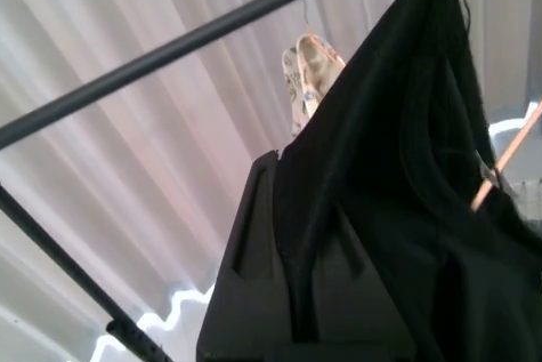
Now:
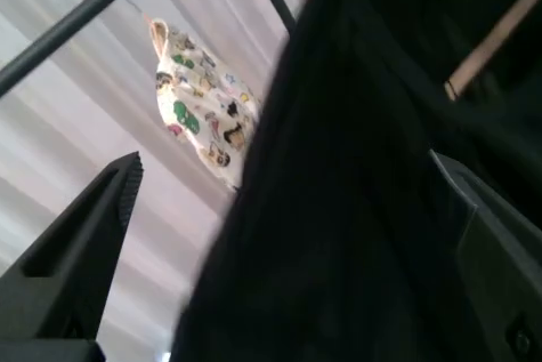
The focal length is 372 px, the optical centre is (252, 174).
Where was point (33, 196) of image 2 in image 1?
[115, 126]
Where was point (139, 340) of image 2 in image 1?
[161, 279]
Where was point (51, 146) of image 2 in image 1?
[146, 86]
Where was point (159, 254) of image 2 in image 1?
[205, 212]
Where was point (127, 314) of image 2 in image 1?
[159, 254]
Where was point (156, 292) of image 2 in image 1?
[190, 244]
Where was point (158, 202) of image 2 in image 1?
[221, 166]
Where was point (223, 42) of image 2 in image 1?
[339, 32]
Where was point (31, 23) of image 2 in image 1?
out of view
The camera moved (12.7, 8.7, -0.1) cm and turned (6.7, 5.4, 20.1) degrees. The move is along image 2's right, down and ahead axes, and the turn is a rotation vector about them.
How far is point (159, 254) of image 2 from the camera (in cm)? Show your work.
In image 1: (205, 212)
Lens distortion: small
With the camera's turn undone = (205, 212) rotated by (-6.7, -5.4, -20.1) degrees = (193, 277)
Shift in x = 193 - 159 = 34 px
Pixels from centre = 193 - 252 = -59 px
Depth = (focal length * move right - pixels from centre * move ahead) / shift = (372 * 12.7 - (-59) * (-0.1)) / 34 = (4724.4 - 5.9) / 34 = 4718.5 / 34 = 138.8 cm
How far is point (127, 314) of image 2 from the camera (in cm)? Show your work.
In image 1: (159, 254)
Lens distortion: small
With the camera's turn undone = (159, 254) rotated by (-6.7, -5.4, -20.1) degrees = (161, 338)
Shift in x = 161 - 127 = 34 px
Pixels from centre = 161 - 252 = -91 px
Depth = (focal length * move right - pixels from centre * move ahead) / shift = (372 * 12.7 - (-91) * (-0.1)) / 34 = (4724.4 - 9.1) / 34 = 4715.3 / 34 = 138.7 cm
